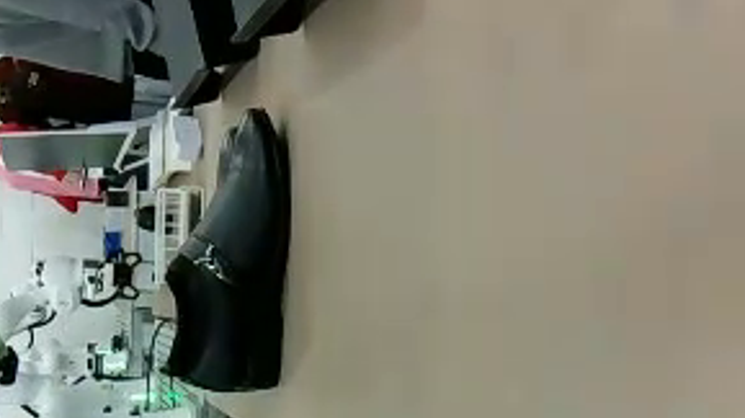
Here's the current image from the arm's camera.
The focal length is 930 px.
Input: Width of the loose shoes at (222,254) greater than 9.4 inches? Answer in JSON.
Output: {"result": false}
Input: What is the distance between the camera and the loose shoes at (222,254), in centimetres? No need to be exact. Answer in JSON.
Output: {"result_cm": 86}
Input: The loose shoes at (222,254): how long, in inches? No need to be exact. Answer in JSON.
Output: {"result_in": 10}
